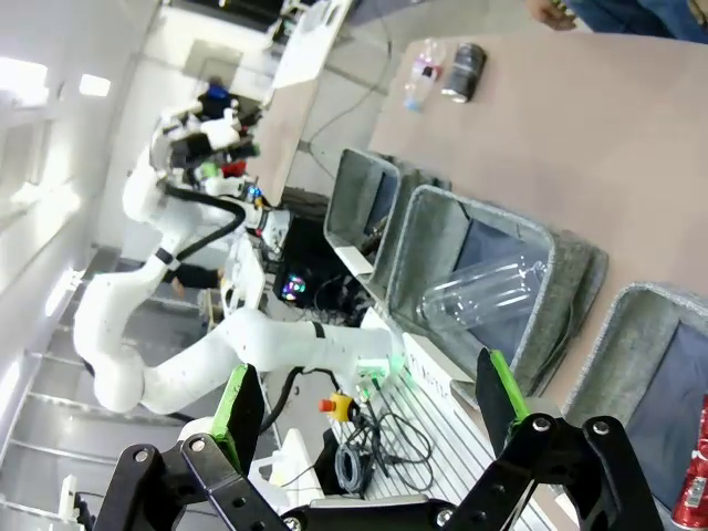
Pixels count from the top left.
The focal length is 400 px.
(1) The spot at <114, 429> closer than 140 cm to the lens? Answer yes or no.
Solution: no
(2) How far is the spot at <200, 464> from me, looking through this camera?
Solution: The spot at <200, 464> sits about 8.6 cm away.
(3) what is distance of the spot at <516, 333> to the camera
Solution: Looks like 51.3 cm.
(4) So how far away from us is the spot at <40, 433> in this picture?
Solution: The depth is 259.8 cm.
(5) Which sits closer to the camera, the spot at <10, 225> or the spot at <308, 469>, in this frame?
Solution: The spot at <308, 469>, I think.
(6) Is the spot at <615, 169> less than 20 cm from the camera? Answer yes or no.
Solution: no
